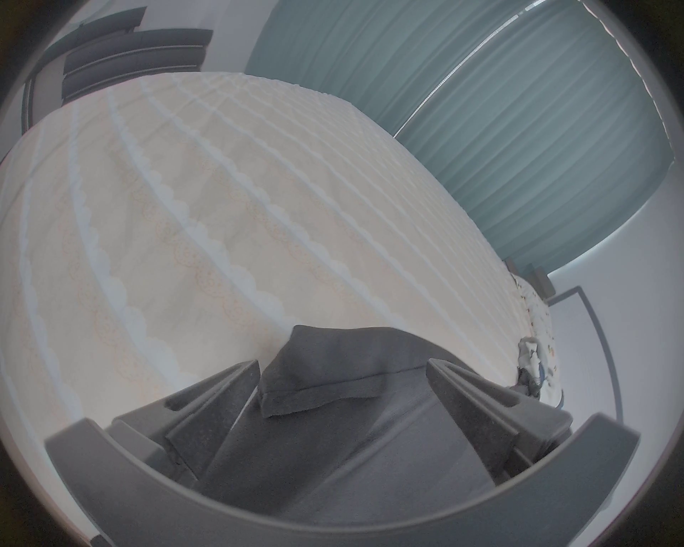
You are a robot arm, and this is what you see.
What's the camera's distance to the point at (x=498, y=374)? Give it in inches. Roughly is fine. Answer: 11 inches
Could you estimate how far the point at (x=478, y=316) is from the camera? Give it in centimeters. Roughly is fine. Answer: 33 centimeters
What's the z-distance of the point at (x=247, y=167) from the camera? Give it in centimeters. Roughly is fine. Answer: 18 centimeters
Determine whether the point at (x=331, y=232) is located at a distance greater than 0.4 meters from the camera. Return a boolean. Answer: False
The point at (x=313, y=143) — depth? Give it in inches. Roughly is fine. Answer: 11 inches
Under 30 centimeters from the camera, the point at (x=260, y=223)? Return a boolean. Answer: True
